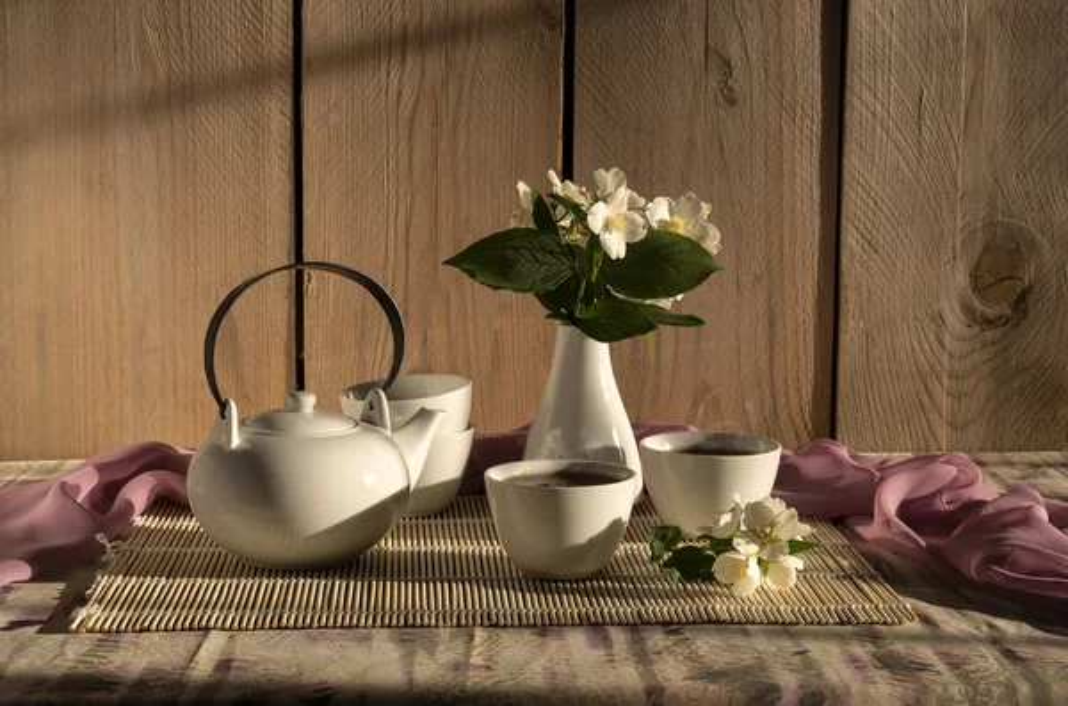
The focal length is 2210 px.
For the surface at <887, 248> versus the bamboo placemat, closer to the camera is the bamboo placemat.
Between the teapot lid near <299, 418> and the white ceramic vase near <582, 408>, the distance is 0.19 meters.
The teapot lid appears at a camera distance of 1.26 meters.
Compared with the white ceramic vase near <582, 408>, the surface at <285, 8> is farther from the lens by 0.26 meters.
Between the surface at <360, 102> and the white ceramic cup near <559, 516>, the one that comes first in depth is the white ceramic cup near <559, 516>.
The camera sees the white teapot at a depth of 1.23 meters.
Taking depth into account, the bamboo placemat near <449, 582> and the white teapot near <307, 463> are 0.11 meters apart.
